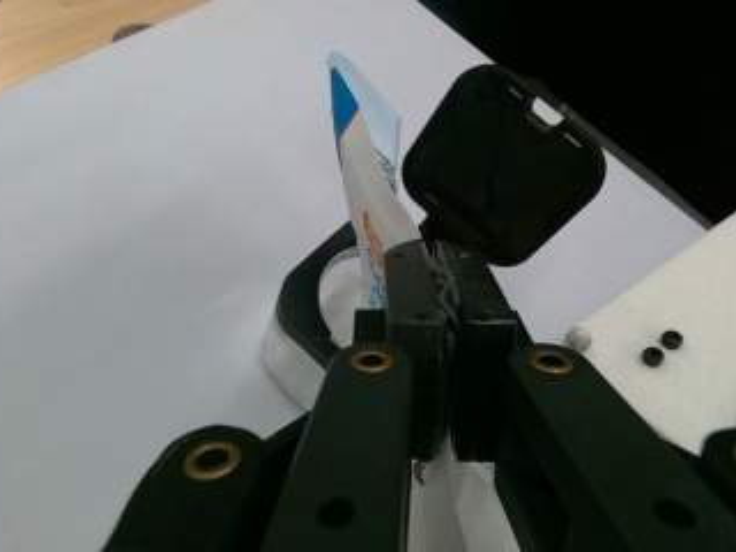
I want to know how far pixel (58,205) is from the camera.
Approx. 28.1cm

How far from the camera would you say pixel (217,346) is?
Approx. 27.2cm

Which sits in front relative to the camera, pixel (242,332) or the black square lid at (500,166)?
The black square lid at (500,166)

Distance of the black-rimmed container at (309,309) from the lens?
Approx. 20.8cm

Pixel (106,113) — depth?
Approx. 31.8cm

